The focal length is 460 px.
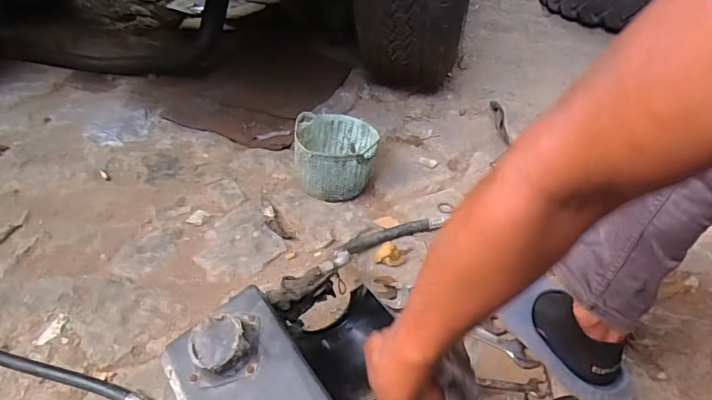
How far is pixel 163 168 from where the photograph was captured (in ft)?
3.309

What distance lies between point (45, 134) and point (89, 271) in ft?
1.503

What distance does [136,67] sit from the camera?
1295 millimetres

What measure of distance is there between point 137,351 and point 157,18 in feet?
4.291

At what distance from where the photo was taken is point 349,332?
68.9 cm

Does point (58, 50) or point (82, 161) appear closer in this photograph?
point (82, 161)

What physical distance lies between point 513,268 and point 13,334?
2.443 ft

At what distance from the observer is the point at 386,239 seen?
0.904 m

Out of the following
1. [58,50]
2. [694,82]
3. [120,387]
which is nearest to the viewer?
[694,82]

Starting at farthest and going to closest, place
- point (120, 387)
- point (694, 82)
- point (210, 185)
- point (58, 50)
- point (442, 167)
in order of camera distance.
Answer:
point (58, 50), point (442, 167), point (210, 185), point (120, 387), point (694, 82)

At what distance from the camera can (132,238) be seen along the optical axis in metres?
0.865

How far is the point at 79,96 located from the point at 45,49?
0.245 meters

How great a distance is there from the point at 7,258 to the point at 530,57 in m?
1.616

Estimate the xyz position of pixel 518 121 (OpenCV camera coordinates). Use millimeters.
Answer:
(421, -203, 1199)

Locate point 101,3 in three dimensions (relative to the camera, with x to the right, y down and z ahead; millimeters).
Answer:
(-904, -699, 1645)

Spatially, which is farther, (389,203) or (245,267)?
(389,203)

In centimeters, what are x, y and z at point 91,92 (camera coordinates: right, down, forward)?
(-70.1, -28.6, 122.6)

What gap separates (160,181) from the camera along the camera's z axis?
98.1cm

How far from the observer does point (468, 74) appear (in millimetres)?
1513

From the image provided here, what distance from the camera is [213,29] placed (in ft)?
4.806

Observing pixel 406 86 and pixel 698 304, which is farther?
pixel 406 86

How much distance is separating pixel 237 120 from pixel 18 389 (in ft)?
2.398

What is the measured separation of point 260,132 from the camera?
1.153 metres
